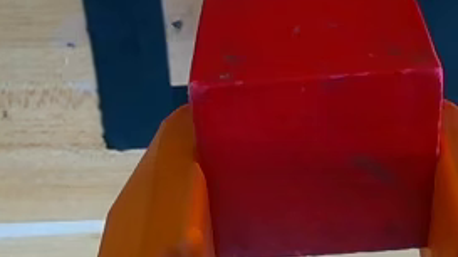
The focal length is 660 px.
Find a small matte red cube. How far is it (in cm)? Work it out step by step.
Position in the image: (316, 69)
Edge pixels: (195, 122), (439, 104)
Apparent size = √((439 - 195)² + (122 - 104)²) = 245 px
Physical size ≈ 4.1 cm
Depth = focal length · physical size / apparent size = 660 · 4.1 / 245 = 11.0 cm
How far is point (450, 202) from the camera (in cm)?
11.0
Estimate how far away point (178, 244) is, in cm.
10.0
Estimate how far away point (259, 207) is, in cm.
12.1
